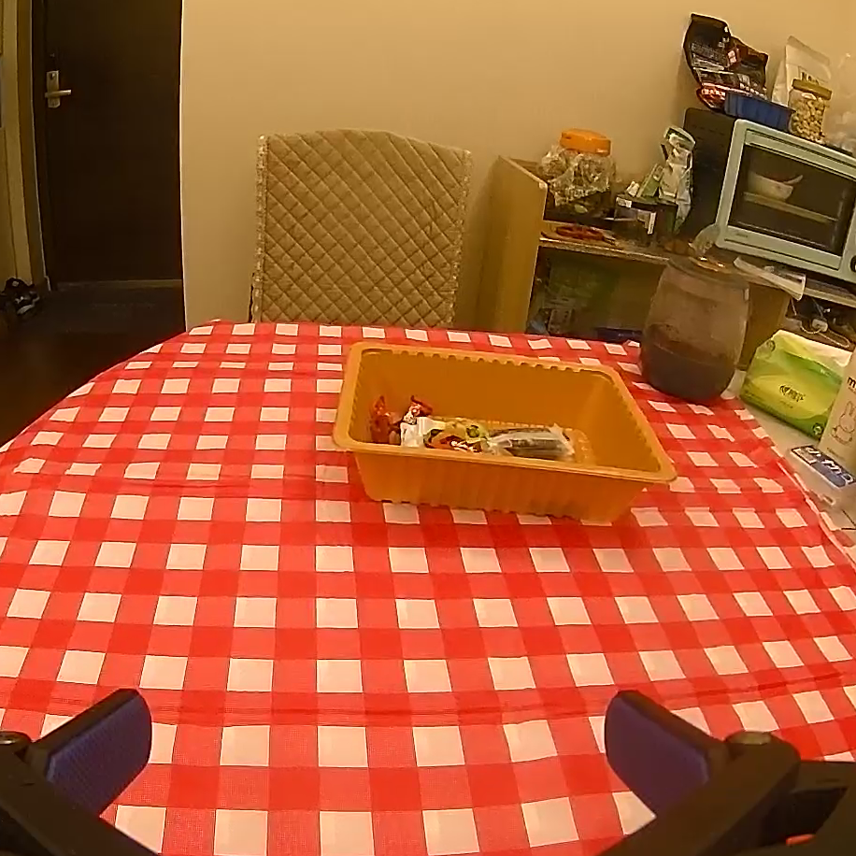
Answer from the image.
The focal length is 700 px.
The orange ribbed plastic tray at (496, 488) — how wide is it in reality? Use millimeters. The orange ribbed plastic tray at (496, 488): about 271 mm.
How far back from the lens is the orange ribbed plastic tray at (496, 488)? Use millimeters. The depth is 544 mm.
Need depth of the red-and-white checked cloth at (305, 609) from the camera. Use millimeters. Maybe 467 mm.
